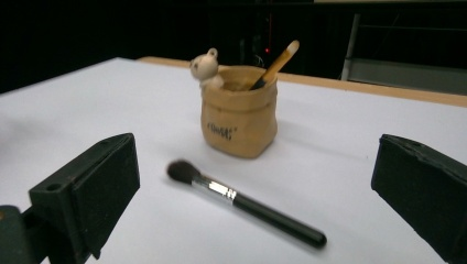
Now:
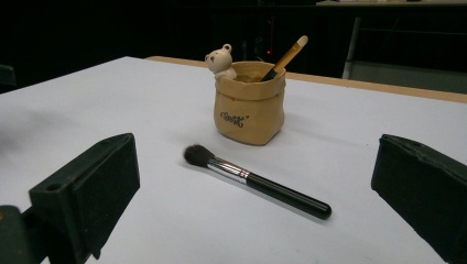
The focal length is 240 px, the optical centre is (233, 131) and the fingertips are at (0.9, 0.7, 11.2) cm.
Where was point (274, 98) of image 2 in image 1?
[265, 108]
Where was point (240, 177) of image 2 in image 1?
[227, 199]
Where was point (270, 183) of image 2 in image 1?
[259, 206]
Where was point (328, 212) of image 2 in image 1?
[323, 242]
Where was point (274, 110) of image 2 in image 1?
[265, 121]
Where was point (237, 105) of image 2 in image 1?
[224, 116]
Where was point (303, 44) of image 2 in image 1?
[294, 50]
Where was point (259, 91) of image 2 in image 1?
[247, 102]
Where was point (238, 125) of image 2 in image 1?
[226, 138]
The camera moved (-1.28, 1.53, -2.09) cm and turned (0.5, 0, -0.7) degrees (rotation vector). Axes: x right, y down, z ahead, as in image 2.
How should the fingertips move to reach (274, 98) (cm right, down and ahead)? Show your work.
In image 1: (265, 108)
Lens distortion: small
With the camera's turn undone = (265, 108) rotated by (-0.5, 0, 0.7) degrees = (265, 111)
Shift in y = 111 − 98 = 13 px
Pixels from centre = 111 − 131 = -20 px
Depth = (focal length × move down − pixels from centre × move ahead) / shift = (240 × 1.53 − (-20) × (-2.09)) / 13 = (367.2 − 41.8) / 13 = 325.4 / 13 = 25.0 cm
Right of the camera = (x − centre x) × depth / focal length = (274 − 233) × 25.0 / 240 = 4.3 cm
Down from the camera = (y − centre y) × depth / focal length = (98 − 131) × 25.0 / 240 = -3.4 cm
From the fingertips = (right, down, depth) − fingertips = (4.3, -3.4, 25.0) − (0.9, 0.7, 11.2) = (3.4, -4.1, 13.8) cm
Between the fingers? no
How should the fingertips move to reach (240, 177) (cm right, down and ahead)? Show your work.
In image 1: (227, 199)
Lens distortion: small
With the camera's turn undone = (227, 199) rotated by (-0.5, 0, 0.7) degrees = (226, 201)
Shift in y = 201 − 177 = 24 px
Pixels from centre = 201 − 131 = 70 px
Depth = (focal length × move down − pixels from centre × move ahead) / shift = (240 × 1.53 − 70 × (-2.09)) / 24 = (367.2 − (-146.3)) / 24 = 513.5 / 24 = 21.4 cm
Right of the camera = (x − centre x) × depth / focal length = (240 − 233) × 21.4 / 240 = 0.6 cm
Down from the camera = (y − centre y) × depth / focal length = (177 − 131) × 21.4 / 240 = 4.1 cm
From the fingertips = (right, down, depth) − fingertips = (0.6, 4.1, 21.4) − (0.9, 0.7, 11.2) = (-0.3, 3.4, 10.2) cm
Between the fingers? no
